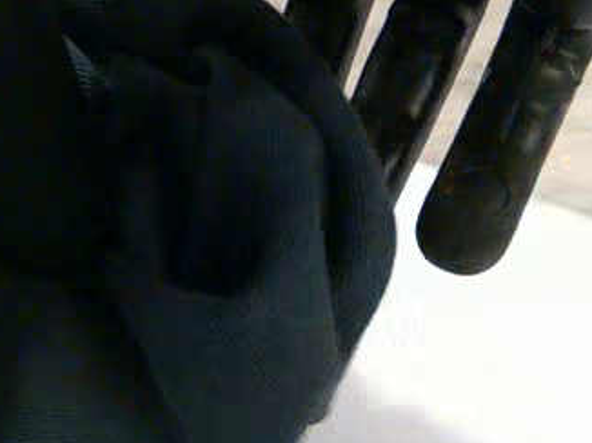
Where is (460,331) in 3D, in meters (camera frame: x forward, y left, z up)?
(0.238, -0.054, -0.036)

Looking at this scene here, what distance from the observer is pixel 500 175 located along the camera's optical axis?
0.120m

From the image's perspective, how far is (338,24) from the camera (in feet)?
0.462

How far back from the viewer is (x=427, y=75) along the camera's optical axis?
13.3 centimetres

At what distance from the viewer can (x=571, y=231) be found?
40.9cm

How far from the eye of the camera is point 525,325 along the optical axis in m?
0.250

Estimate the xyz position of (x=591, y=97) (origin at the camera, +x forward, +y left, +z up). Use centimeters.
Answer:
(46.7, -18.5, 7.8)

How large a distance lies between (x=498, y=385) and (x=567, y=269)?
0.450ft

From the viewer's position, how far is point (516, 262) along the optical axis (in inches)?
12.66

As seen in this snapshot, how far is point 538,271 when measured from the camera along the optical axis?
1.042 ft

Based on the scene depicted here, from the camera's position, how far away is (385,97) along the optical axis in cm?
13.2

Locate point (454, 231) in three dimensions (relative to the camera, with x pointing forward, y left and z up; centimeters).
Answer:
(12.0, -2.6, -0.2)

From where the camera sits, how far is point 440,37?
13.3cm
